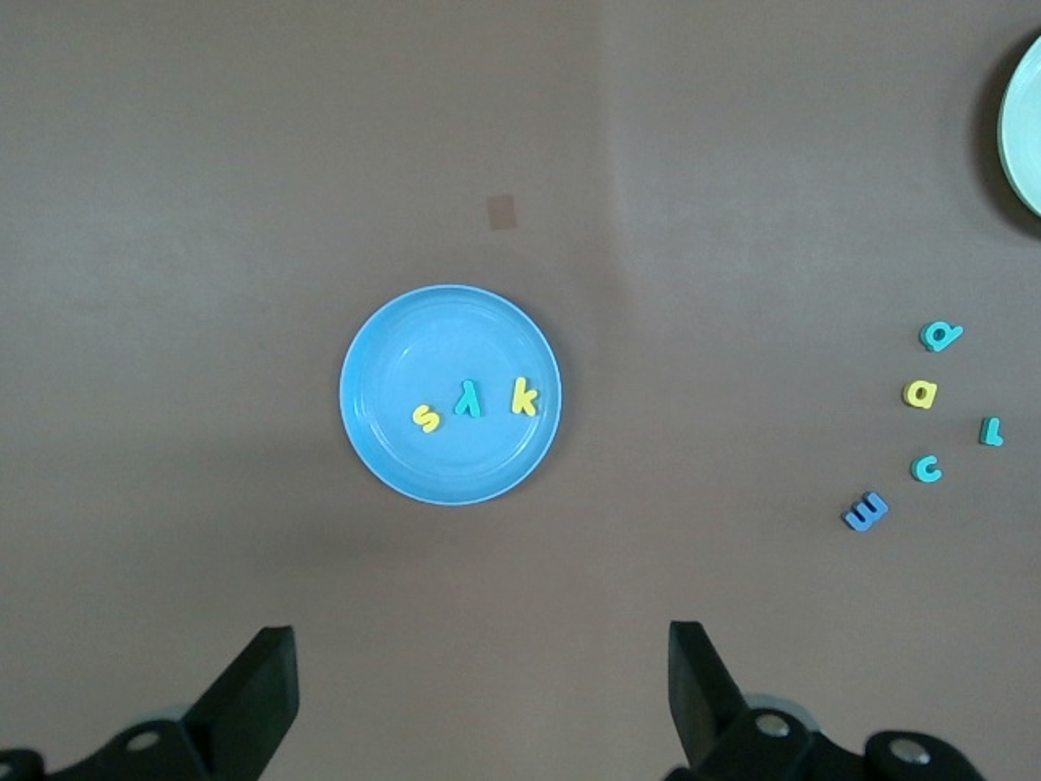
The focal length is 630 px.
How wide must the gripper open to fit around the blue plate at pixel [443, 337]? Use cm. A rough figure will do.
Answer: 20 centimetres or so.
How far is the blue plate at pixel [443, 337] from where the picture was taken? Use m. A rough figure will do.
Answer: That's 0.57 metres.
